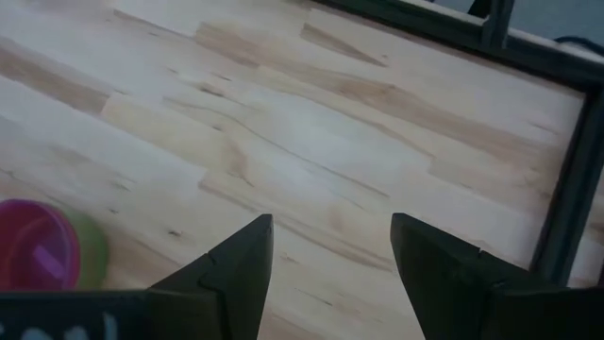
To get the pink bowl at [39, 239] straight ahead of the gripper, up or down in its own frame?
down
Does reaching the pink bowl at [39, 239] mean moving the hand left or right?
left
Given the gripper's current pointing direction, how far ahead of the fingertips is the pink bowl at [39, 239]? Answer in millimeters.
around 162 millimeters
